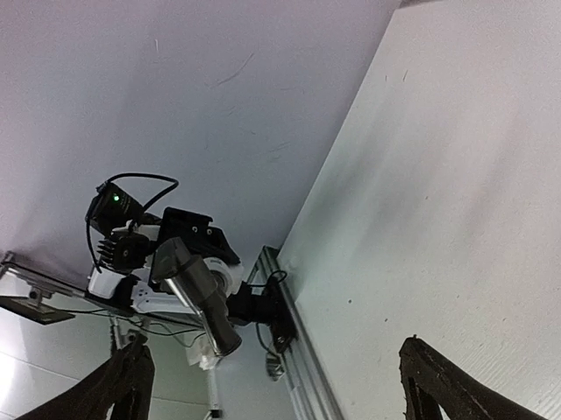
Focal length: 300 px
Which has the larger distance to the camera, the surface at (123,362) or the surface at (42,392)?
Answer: the surface at (42,392)
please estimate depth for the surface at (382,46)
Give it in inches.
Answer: 23.3 inches
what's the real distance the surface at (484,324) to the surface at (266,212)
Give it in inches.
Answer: 22.3 inches
